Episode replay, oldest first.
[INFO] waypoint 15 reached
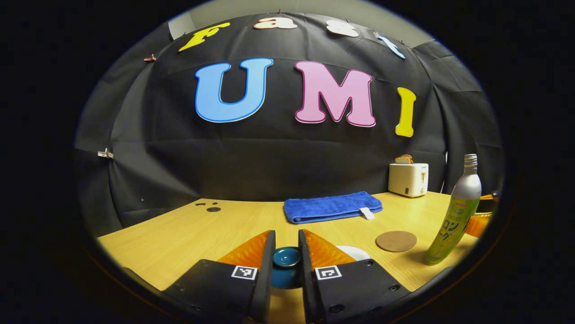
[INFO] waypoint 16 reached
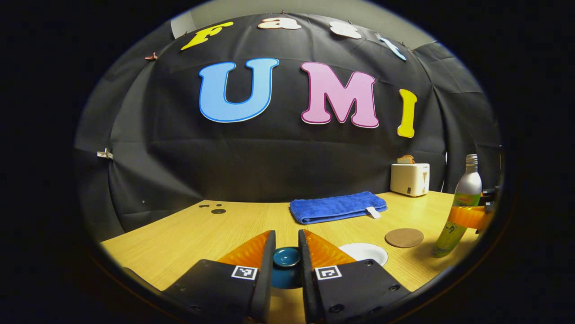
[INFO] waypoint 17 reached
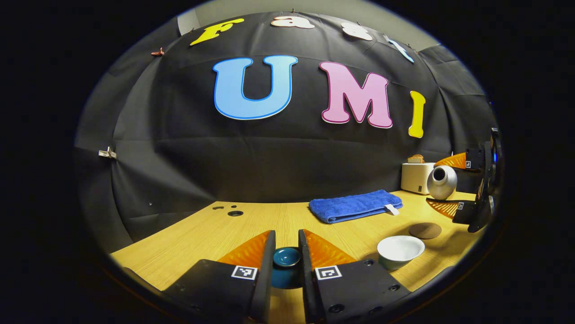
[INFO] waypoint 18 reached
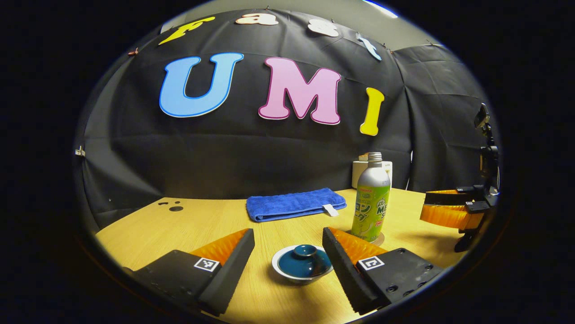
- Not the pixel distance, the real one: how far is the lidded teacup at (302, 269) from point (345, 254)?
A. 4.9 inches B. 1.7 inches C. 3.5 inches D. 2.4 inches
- D
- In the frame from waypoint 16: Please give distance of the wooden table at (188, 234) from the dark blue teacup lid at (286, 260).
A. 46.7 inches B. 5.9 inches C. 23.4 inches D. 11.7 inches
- D
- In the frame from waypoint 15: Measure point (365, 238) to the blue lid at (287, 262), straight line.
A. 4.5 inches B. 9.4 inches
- B
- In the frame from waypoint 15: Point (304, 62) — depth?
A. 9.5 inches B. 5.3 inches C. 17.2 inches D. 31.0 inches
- C
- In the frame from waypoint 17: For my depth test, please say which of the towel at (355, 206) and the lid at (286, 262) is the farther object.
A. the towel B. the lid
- A
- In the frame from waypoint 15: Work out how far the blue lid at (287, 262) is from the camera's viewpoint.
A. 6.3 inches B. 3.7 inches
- B
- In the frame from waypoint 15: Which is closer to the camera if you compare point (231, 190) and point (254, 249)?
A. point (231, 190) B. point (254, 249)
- B
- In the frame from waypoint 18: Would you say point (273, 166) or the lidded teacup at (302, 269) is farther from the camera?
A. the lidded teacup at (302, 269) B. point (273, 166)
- B
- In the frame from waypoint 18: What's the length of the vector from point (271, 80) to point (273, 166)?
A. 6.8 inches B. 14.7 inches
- B
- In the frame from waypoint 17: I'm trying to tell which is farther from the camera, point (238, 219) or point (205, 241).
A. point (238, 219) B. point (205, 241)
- A
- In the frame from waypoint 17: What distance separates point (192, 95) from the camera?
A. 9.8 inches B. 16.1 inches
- B
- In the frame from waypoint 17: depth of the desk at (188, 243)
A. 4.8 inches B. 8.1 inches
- B
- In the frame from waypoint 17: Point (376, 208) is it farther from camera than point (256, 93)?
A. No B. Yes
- A
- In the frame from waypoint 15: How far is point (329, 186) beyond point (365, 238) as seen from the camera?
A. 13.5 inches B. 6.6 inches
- A
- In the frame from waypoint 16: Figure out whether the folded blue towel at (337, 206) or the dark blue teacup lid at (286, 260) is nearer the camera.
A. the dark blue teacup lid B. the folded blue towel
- A
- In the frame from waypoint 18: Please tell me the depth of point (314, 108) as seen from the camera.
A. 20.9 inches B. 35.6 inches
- A
